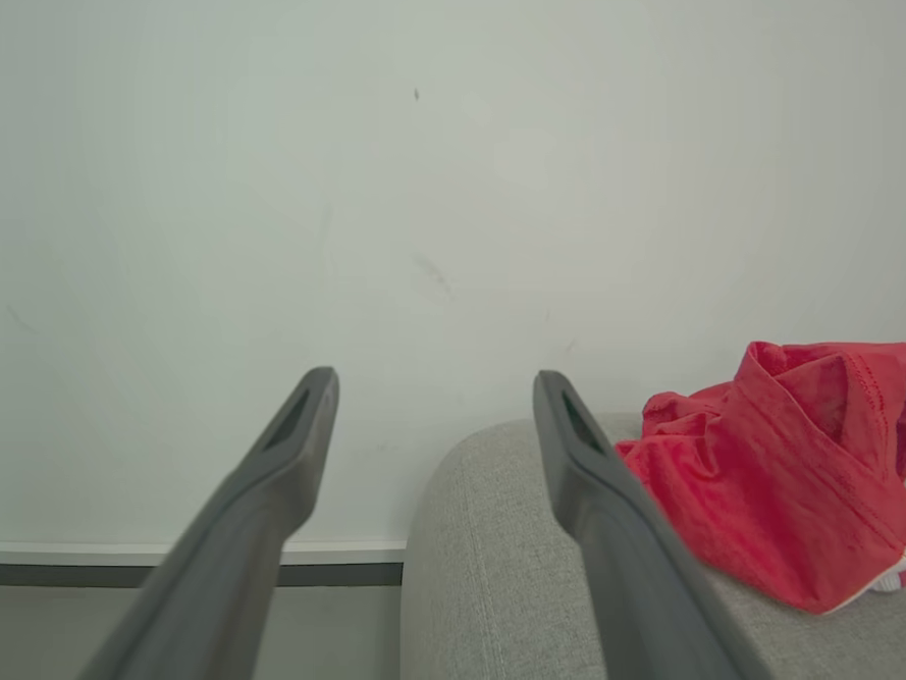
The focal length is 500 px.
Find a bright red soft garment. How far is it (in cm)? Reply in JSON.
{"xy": [773, 459], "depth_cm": 24.6}
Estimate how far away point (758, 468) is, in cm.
25.3
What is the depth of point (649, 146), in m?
0.496
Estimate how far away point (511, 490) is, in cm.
34.7
